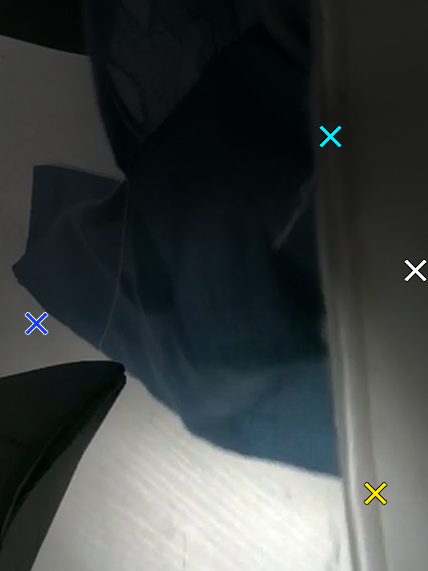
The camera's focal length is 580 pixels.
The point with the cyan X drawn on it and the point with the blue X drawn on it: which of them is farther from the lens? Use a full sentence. Of the point with the cyan X drawn on it and the point with the blue X drawn on it, the one farther from the camera is the point with the blue X drawn on it.
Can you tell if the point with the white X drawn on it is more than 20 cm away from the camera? No
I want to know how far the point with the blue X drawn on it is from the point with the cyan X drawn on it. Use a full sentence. The distance from the point with the blue X drawn on it to the point with the cyan X drawn on it is 13.3 cm.
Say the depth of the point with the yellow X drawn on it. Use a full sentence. The estimated depth of the point with the yellow X drawn on it from the camera is 18.0 cm.
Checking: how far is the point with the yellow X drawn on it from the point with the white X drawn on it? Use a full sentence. As the crow flies, the point with the yellow X drawn on it to the point with the white X drawn on it is 6.8 cm.
